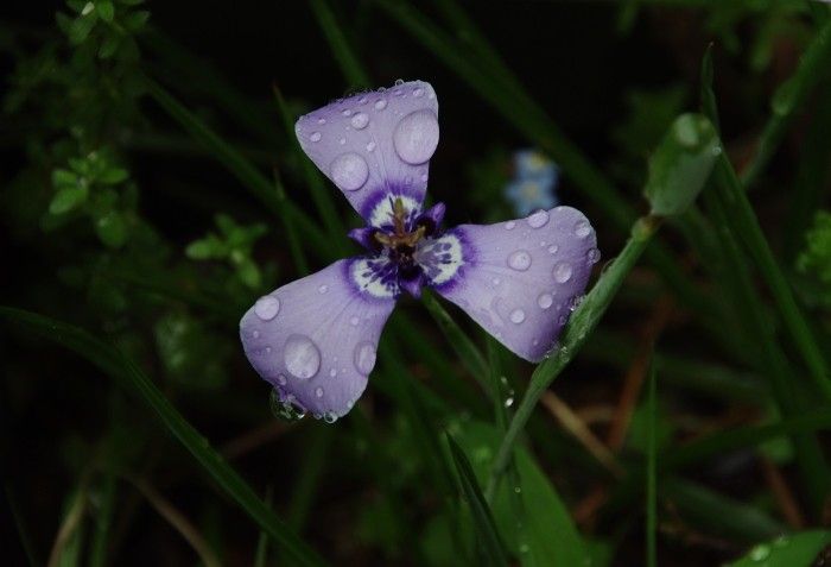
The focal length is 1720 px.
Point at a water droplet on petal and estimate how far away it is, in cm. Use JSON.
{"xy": [416, 137], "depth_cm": 23.5}
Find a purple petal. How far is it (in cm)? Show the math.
Location: (517, 276)
Opposite edges: (433, 285), (597, 259)
Apparent size = √((597 − 433)² + (285 − 259)²) = 166 px
Physical size ≈ 2.2 cm
Depth = focal length × physical size / apparent size = 1720 × 2.2 / 166 = 22.8 cm
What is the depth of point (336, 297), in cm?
22.8
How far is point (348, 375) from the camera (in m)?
0.22
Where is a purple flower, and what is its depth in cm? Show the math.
Location: (407, 259)
Opposite edges: (240, 331), (575, 209)
Apparent size = √((575 − 240)² + (331 − 209)²) = 357 px
Physical size ≈ 4.7 cm
Depth = focal length × physical size / apparent size = 1720 × 4.7 / 357 = 22.6 cm
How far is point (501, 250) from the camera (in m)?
0.23
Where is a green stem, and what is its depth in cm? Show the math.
Location: (575, 338)
Opposite edges: (487, 492), (653, 216)
Apparent size = √((653 − 487)² + (492 − 216)²) = 322 px
Physical size ≈ 4.2 cm
Depth = focal length × physical size / apparent size = 1720 × 4.2 / 322 = 22.4 cm
